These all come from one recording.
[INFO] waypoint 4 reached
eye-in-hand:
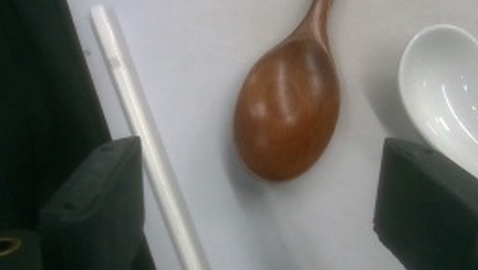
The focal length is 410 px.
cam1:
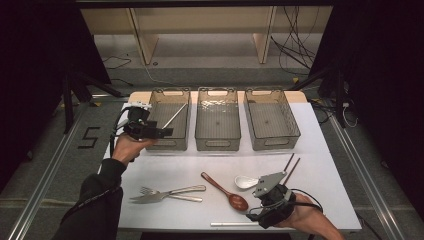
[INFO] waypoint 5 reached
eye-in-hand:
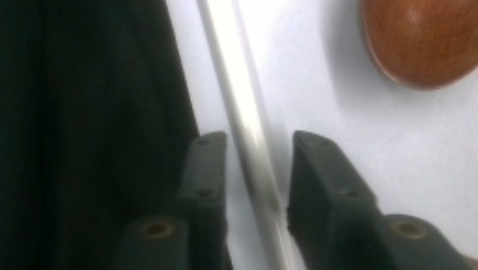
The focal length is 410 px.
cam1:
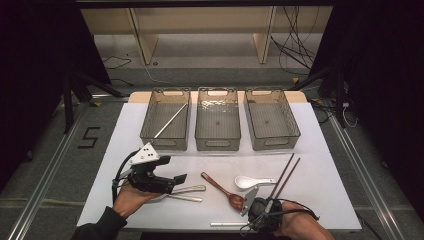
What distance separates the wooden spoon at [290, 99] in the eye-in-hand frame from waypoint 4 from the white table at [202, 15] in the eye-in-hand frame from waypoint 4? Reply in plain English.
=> They're about 2.5 inches apart.
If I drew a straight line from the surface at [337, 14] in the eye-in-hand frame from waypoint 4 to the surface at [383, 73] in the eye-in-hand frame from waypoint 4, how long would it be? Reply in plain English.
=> Close to 1.4 inches.
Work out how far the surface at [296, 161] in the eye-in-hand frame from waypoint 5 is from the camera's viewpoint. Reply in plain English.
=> Around 3.5 inches.
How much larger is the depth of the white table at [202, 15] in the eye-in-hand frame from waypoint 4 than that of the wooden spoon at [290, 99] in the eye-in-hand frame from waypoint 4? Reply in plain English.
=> 1.2 inches.
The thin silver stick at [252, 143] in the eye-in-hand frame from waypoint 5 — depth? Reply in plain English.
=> It's roughly 4.1 inches from the lens.
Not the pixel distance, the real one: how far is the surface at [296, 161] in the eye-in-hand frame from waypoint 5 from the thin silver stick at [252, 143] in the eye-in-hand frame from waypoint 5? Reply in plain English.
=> Approximately 0.7 inches.
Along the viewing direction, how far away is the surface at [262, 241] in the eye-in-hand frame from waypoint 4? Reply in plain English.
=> I'd estimate 6.4 inches.
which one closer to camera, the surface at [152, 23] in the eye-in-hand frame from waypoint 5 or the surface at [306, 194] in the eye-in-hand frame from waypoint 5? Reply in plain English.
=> Looks like the surface at [306, 194] in the eye-in-hand frame from waypoint 5.
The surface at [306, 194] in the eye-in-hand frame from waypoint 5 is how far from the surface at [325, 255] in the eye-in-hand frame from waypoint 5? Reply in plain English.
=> approx 0.5 inches
